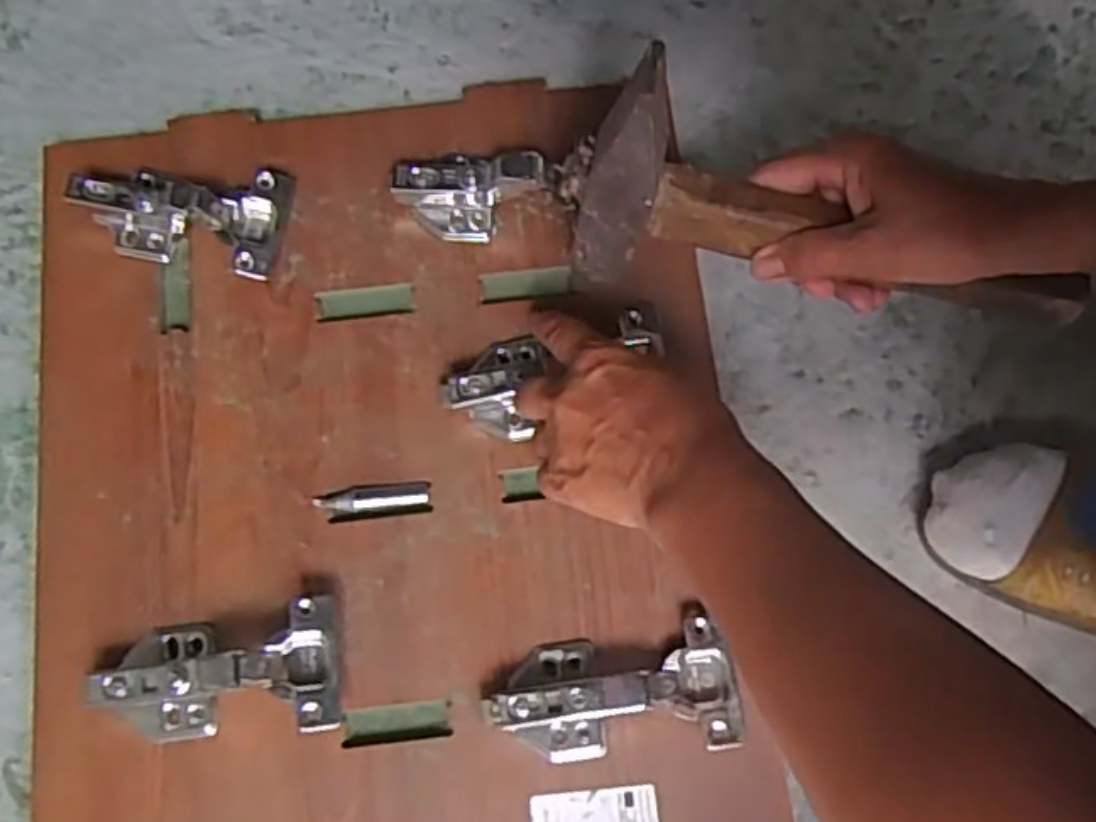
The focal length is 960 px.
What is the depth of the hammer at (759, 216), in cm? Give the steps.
Opposite edges: (632, 71), (1078, 317)
Physical span across the line of sight: about 23.2 cm
Span in the image = sqrt((1078 - 632)^2 + (317 - 71)^2) = 509 px
Depth = focal length * physical span / span in the image = 960 * 23.2 / 509 = 43.8 cm
